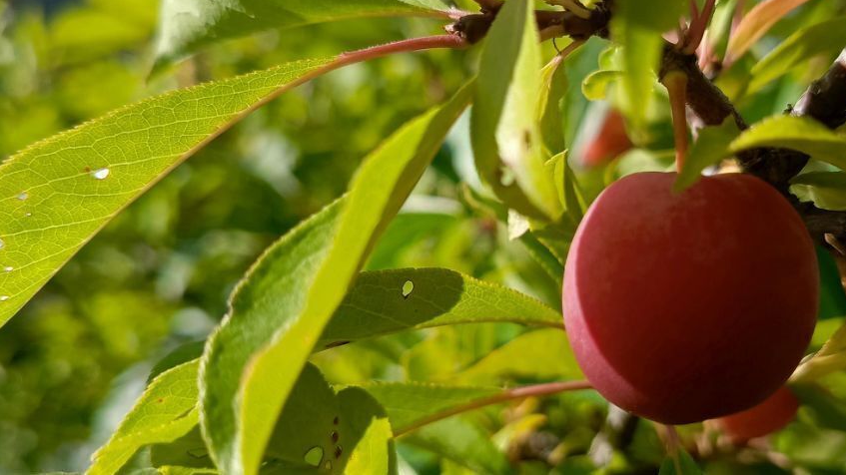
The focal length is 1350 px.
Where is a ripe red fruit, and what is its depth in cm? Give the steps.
Pixel: (689, 295)
Edges: (576, 354), (807, 232)
Size in pixels = √((807 - 576)² + (354 - 232)²) = 261 px
Actual size ≈ 3.3 cm
Depth = focal length × actual size / size in pixels = 1350 × 3.3 / 261 = 17.1 cm
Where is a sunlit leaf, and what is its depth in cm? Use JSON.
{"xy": [69, 205], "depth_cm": 19.2}
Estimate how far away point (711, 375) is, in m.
0.171
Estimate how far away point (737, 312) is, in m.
0.169
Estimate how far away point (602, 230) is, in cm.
17.5
